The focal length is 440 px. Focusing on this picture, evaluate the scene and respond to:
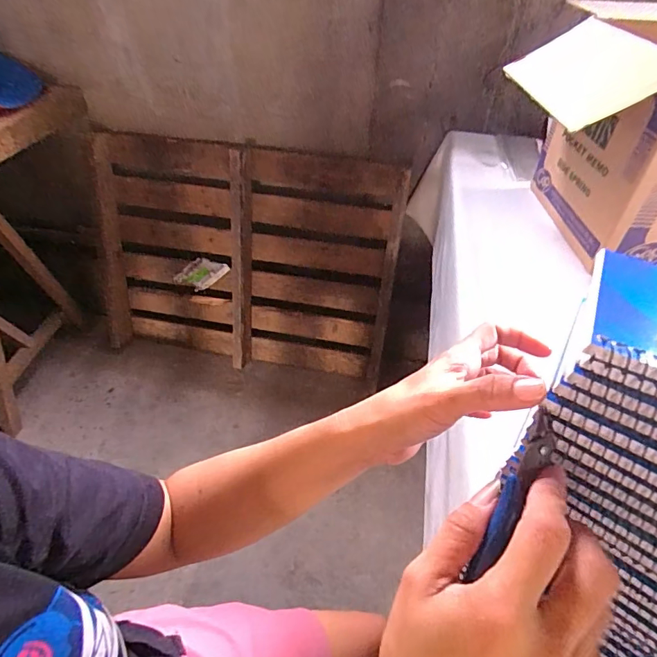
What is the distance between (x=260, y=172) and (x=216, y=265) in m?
0.341

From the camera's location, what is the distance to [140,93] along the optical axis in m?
1.238

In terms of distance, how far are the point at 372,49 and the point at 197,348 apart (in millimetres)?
1099

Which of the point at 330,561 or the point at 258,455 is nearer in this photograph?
the point at 258,455

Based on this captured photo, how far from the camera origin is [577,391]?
0.201 m

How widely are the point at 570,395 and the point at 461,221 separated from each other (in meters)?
0.776

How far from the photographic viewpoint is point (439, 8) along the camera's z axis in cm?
101.0

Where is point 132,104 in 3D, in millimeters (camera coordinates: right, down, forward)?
(-567, -647, 1257)

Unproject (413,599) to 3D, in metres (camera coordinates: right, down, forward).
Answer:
(0.038, 0.121, 0.195)

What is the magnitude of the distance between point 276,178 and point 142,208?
0.456 metres

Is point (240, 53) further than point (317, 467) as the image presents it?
Yes

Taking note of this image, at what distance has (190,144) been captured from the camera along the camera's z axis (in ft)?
4.152

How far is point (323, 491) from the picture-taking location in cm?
31.3

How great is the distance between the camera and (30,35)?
3.863 ft

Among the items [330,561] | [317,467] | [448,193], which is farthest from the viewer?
[330,561]

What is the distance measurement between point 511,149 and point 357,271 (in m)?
0.534

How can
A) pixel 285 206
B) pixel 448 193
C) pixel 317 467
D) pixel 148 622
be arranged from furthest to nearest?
pixel 285 206, pixel 448 193, pixel 148 622, pixel 317 467

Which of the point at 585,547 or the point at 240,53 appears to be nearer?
the point at 585,547

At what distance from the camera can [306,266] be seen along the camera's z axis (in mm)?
1399

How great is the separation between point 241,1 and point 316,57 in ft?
0.761

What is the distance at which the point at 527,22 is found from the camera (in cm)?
98.8

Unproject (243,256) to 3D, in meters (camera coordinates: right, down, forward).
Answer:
(-0.276, -0.233, 1.414)

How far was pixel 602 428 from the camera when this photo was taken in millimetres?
205
